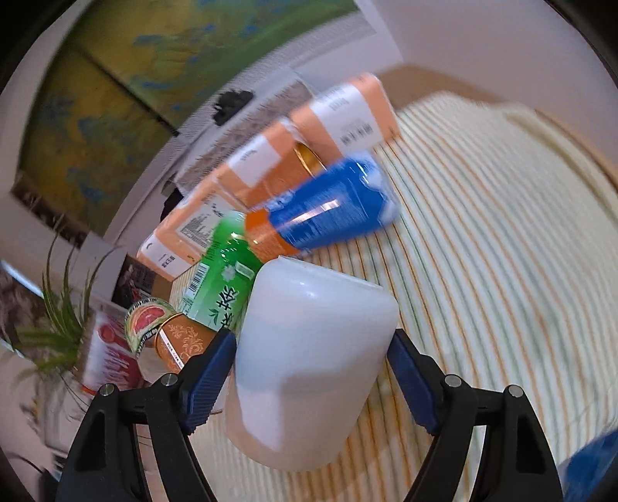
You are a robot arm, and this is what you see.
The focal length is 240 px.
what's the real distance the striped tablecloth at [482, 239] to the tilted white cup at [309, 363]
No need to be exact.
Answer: roughly 0.16 metres
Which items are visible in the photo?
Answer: Visible items include a white cup-like object, a green can, a blue and orange container, orange and white boxes, a green plant and a striped cloth.
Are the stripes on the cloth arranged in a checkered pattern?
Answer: No, the stripes run in parallel lines.
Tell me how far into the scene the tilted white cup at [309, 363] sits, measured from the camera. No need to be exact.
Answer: roughly 0.08 metres
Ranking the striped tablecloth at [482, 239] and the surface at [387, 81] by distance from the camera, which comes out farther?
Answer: the surface at [387, 81]
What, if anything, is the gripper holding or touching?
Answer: The gripper is holding a smooth, white, rounded object resembling a cup between its two fingers.
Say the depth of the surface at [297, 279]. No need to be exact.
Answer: roughly 0.09 metres
